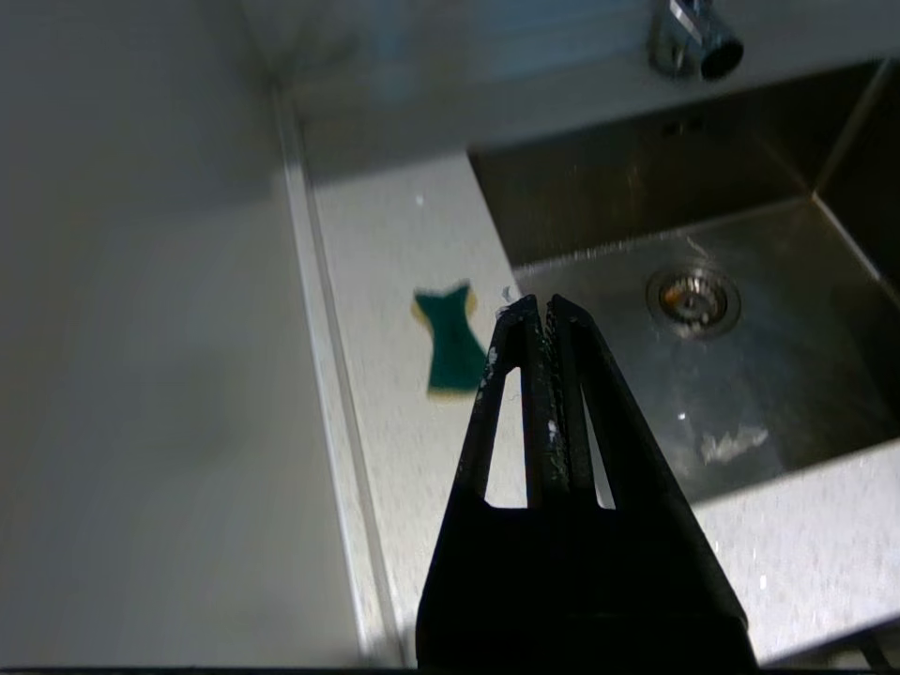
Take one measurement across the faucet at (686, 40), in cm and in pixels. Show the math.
Real size ≈ 9.1 cm
Edges: (649, 40), (738, 40)
Size in the image = 738 − 649 = 89 px
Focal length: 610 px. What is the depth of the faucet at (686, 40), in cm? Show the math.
Distance = focal length × real size ÷ size in the image = 610 × 9.1 ÷ 89 = 62.4 cm
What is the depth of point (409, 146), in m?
0.599
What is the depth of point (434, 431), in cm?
45.6
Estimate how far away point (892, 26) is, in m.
0.711
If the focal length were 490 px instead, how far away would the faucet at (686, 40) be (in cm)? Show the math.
Distance = focal length × real size ÷ size in the image = 490 × 9.1 ÷ 89 = 50.1 cm
